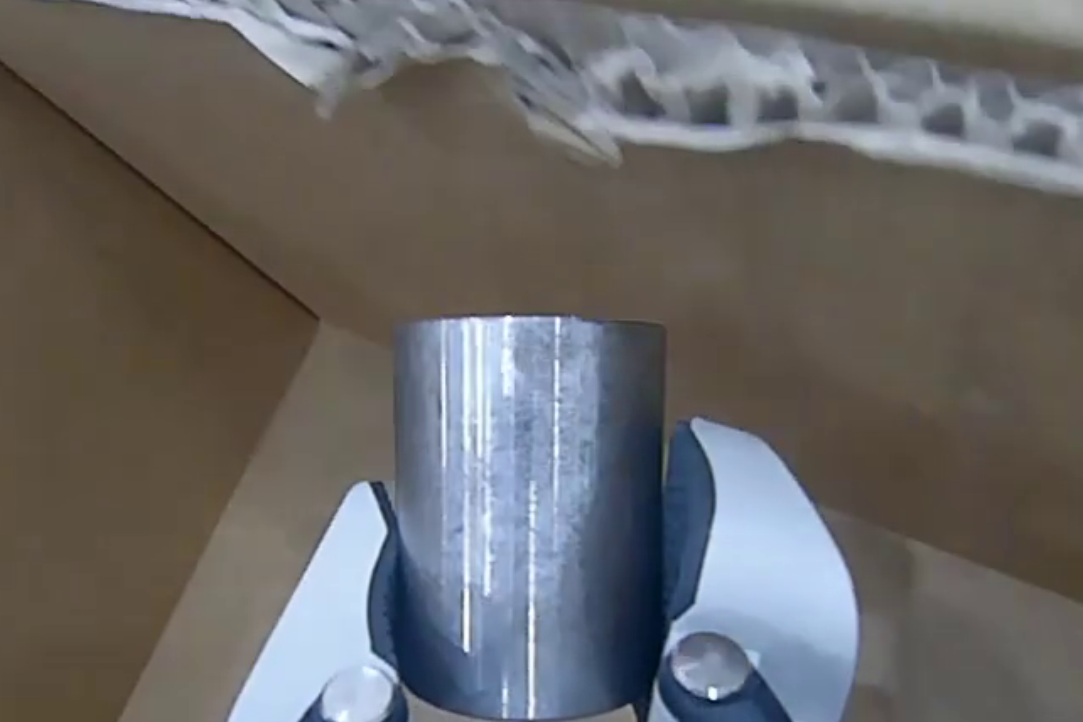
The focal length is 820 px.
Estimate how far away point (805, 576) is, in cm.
9.8
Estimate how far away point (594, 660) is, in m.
0.104
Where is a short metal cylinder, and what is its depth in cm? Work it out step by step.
Location: (532, 441)
Opposite edges: (394, 516), (664, 521)
Size in the image = √((664 - 394)² + (521 - 516)²) = 270 px
True size ≈ 3.6 cm
Depth = focal length · true size / size in the image = 820 · 3.6 / 270 = 10.9 cm
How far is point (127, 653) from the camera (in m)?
0.260
